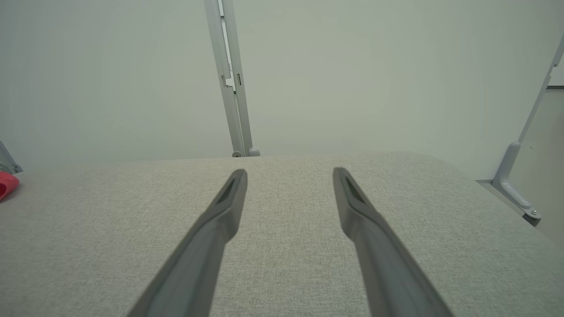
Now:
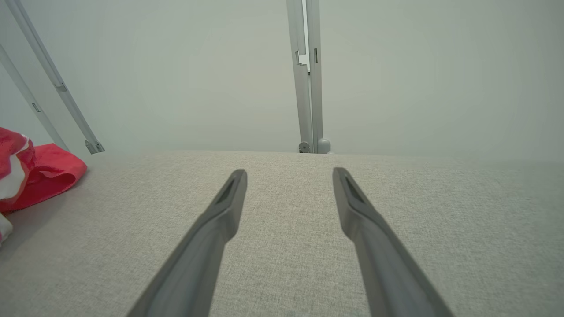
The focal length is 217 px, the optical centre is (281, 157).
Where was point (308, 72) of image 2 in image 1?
[234, 91]
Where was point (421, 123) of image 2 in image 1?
[325, 131]
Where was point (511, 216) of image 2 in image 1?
hidden
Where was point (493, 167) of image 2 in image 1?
[351, 155]
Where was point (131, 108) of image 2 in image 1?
[57, 126]
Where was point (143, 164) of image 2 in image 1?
[79, 174]
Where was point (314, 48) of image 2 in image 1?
[237, 73]
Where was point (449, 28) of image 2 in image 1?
[333, 61]
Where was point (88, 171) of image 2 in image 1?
[20, 185]
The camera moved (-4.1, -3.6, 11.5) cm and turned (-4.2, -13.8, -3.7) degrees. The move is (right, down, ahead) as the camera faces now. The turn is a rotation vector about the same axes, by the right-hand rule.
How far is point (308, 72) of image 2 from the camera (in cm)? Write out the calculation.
In image 1: (234, 91)
Lens distortion: small
Without the rotation = (234, 91) rotated by (4.2, 13.8, 3.7) degrees = (291, 73)
Parallax in x = 291 − 308 = -17 px
Pixels from centre = 291 − 281 = 10 px
Depth = (focal length × move right − pixels from centre × move ahead) ÷ parallax = (217 × (-4.1) − 10 × 11.5) ÷ (-17) = (-889.7 − 115) ÷ (-17) = -1004.7 ÷ (-17) = 59.1 cm
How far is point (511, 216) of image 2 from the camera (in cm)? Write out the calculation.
In image 1: hidden, so can't triangulate
Depth ≈ 21.3 cm
